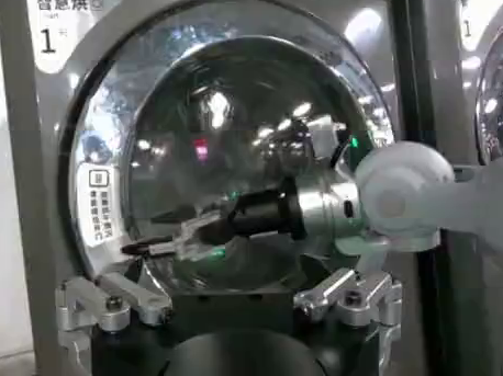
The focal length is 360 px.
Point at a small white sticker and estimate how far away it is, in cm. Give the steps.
Pixel: (96, 178)
Edge pixels: (95, 165), (101, 243)
Apparent size = √((101 - 95)² + (243 - 165)²) = 78 px
Physical size ≈ 10.0 cm
Distance = focal length · physical size / apparent size = 360 · 10.0 / 78 = 46.2 cm
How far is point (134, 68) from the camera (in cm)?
48.5
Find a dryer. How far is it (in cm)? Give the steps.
Pixel: (177, 71)
Edge pixels: (16, 175), (393, 134)
Apparent size = √((393 - 16)² + (175 - 134)²) = 379 px
Physical size ≈ 58.5 cm
Distance = focal length · physical size / apparent size = 360 · 58.5 / 379 = 55.6 cm
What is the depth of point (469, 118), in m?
0.64
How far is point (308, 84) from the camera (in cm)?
58.5
